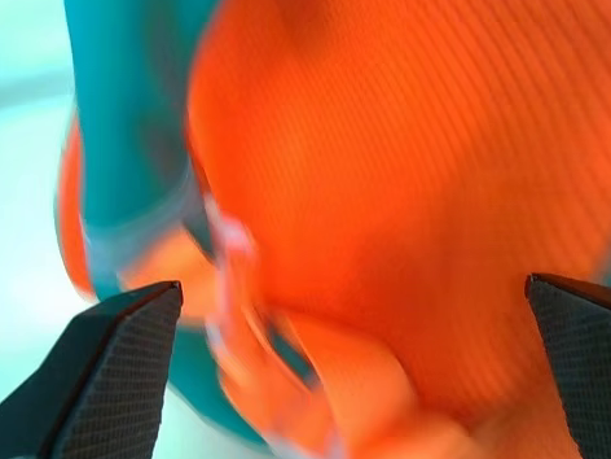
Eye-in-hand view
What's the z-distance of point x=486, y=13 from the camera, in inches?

Around 3.5 inches.

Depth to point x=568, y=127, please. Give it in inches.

It's roughly 3.4 inches from the lens.

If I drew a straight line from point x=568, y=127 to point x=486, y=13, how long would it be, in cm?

They're about 2.4 centimeters apart.

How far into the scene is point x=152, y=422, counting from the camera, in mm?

About 85 millimeters from the camera.

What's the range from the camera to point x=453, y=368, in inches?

I'd estimate 4.5 inches.

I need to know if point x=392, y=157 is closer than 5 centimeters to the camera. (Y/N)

N

